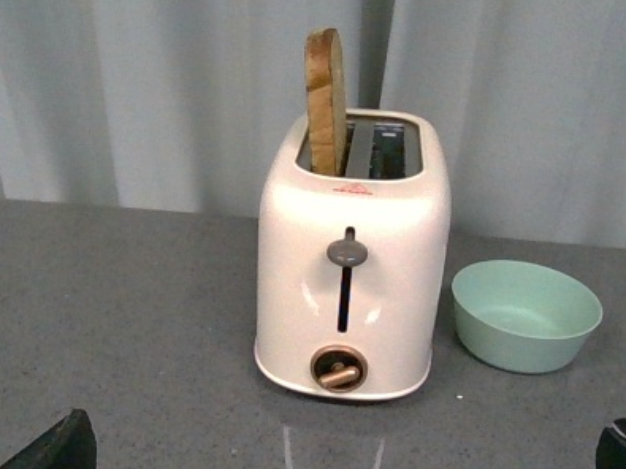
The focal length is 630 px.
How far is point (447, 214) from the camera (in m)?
0.40
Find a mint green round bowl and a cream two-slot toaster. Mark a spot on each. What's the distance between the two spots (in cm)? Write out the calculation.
Mint green round bowl: pixel (526, 317), depth ≈ 56.3 cm
Cream two-slot toaster: pixel (354, 243), depth ≈ 36.9 cm
Offset across the image ≈ 18.2 cm
Depth offset = 56.3 − 36.9 = 19.4 cm
Straight-line distance = √(offset across the image² + depth offset²) = √(18.2² + 19.4²) = 26.6 cm
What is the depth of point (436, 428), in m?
0.45
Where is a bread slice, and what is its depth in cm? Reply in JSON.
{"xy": [325, 76], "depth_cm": 41.4}
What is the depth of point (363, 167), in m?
0.45
